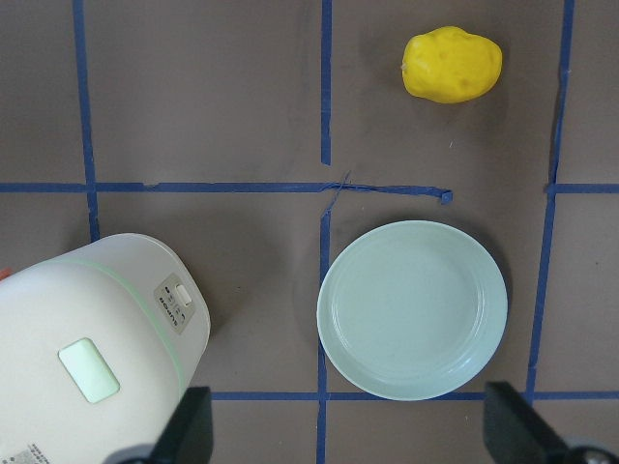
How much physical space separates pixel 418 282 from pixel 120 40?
0.39m

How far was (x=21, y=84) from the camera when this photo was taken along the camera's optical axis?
1.465 feet

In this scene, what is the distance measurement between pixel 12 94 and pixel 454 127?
0.45 meters

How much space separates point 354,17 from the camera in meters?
0.44

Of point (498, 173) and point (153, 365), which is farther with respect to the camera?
point (498, 173)

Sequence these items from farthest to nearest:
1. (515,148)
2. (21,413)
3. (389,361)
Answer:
(389,361) → (515,148) → (21,413)

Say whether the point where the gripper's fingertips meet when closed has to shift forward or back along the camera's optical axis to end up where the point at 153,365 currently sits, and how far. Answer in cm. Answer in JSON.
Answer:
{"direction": "forward", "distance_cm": 16.1}

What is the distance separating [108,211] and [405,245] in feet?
1.03

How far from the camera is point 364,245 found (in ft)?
1.52

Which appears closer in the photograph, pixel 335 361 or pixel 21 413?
pixel 21 413

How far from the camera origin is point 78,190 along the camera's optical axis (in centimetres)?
46.8

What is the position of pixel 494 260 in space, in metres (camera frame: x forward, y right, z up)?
(0.484, 0.194, -0.034)

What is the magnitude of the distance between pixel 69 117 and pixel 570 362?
1.982 feet

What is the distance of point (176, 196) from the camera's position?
18.48 inches

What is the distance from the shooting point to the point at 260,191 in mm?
469

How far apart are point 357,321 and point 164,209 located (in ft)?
0.78

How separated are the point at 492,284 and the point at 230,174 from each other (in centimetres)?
29.8

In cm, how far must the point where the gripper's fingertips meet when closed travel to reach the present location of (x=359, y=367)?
34.7

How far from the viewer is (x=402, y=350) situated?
49.6cm

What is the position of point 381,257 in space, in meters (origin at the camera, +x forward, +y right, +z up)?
(0.471, 0.070, -0.030)

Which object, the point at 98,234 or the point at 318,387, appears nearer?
the point at 98,234

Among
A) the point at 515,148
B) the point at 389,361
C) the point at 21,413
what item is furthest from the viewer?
the point at 389,361

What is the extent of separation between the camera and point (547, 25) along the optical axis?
0.44m

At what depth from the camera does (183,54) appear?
1.450 feet

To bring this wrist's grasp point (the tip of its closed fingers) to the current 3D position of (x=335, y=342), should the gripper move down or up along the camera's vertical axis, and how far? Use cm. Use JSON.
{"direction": "down", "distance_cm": 6.3}

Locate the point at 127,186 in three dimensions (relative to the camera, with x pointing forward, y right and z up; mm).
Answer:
(467, -197, 45)

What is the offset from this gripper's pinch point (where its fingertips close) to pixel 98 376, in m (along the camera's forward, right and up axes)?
(0.148, -0.160, -0.042)
